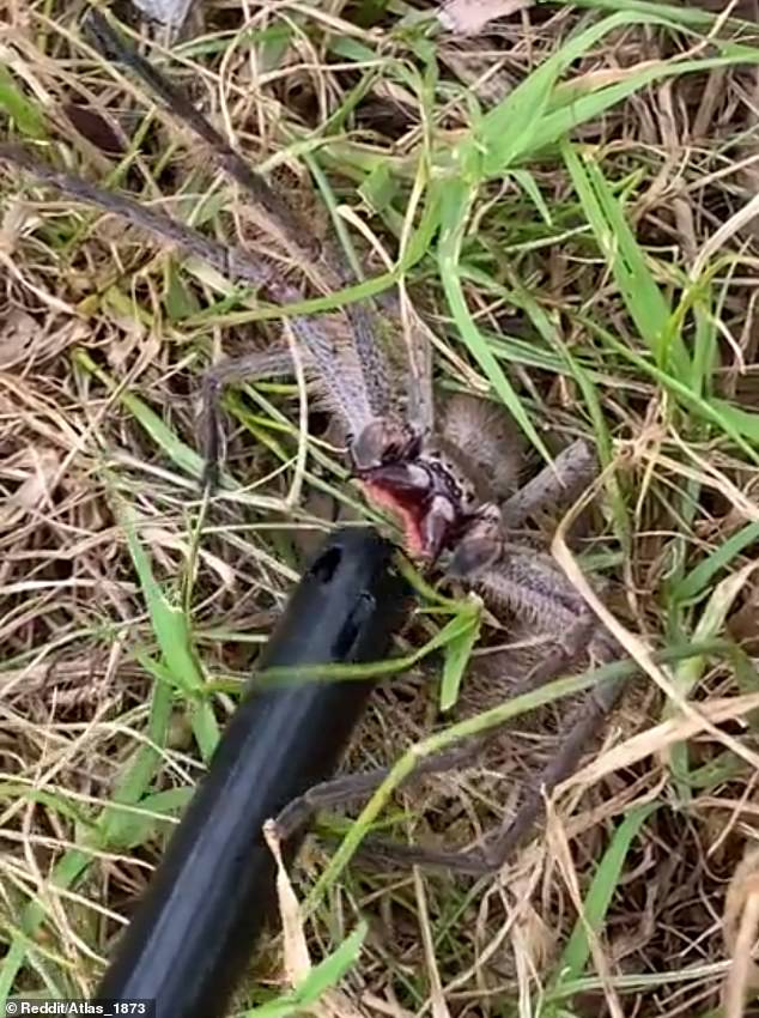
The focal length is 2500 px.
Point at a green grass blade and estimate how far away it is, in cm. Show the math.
Location: (600, 894)
Edge pixels: (559, 985), (650, 803)
Apparent size = √((650 - 559)² + (985 - 803)²) = 203 px
Real size ≈ 3.3 cm
Depth = focal length · real size / apparent size = 2500 · 3.3 / 203 = 40.6 cm
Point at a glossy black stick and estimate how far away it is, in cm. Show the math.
Location: (255, 788)
Edge pixels: (158, 1015), (377, 537)
Apparent size = √((377 - 158)² + (1015 - 537)²) = 526 px
Real size ≈ 8.2 cm
Depth = focal length · real size / apparent size = 2500 · 8.2 / 526 = 39.0 cm
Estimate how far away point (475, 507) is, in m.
0.40
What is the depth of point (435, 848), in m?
0.42
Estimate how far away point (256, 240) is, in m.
0.42
